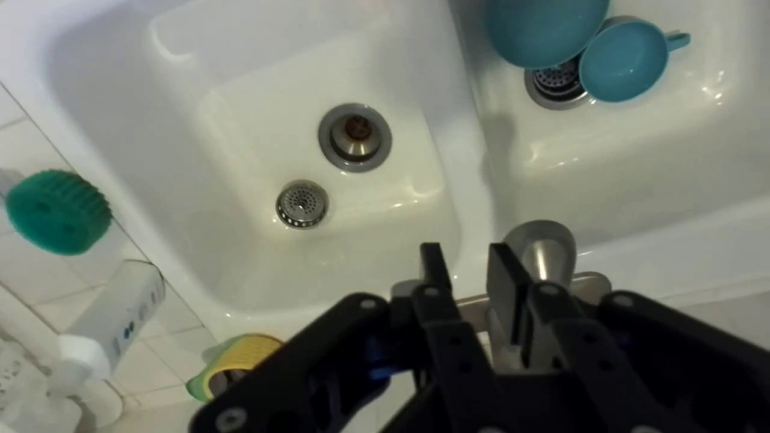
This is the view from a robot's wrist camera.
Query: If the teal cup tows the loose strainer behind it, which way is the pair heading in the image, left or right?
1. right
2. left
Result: 1
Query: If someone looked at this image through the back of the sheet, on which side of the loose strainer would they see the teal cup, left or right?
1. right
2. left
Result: 2
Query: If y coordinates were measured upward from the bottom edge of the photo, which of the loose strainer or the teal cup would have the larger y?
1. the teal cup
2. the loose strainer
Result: 1
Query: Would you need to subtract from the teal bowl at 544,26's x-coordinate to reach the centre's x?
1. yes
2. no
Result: 1
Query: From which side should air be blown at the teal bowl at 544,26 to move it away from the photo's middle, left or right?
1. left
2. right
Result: 1
